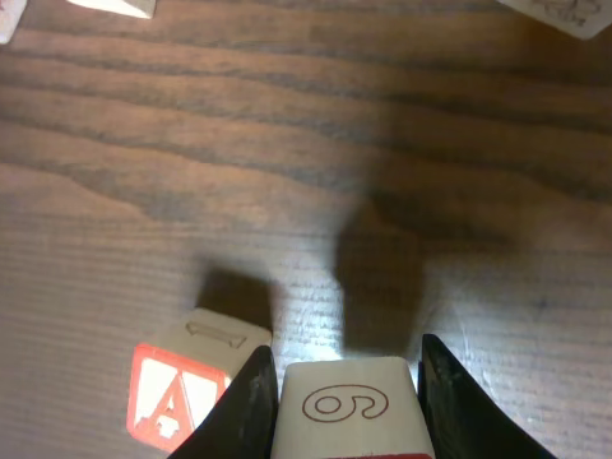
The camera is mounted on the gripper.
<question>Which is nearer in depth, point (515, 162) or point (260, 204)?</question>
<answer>point (515, 162)</answer>
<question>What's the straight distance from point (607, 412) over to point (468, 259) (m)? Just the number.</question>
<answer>0.058</answer>
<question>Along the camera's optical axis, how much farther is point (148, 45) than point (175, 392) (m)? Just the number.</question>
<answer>0.020</answer>
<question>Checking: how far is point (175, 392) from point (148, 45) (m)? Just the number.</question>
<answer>0.106</answer>
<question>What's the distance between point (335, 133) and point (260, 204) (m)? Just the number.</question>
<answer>0.033</answer>
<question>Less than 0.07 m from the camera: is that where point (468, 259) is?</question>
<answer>no</answer>
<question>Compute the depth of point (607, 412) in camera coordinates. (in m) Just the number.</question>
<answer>0.110</answer>
